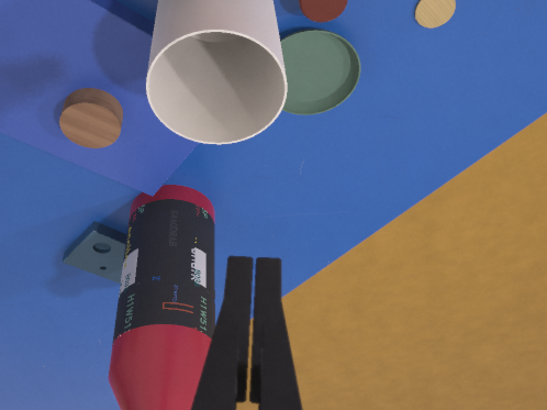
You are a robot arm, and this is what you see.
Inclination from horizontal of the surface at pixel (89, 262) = 0°
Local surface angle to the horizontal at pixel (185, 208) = 90°
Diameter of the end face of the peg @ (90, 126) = 0.04 m
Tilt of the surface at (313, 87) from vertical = 90°
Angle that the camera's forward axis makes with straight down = 49°
